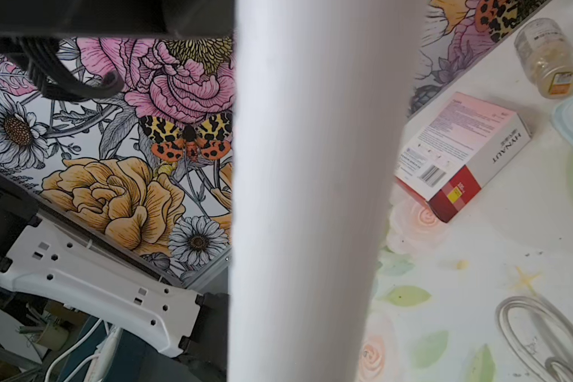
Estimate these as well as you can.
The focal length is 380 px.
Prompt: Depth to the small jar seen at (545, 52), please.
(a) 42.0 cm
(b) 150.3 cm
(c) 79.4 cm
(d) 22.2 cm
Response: a

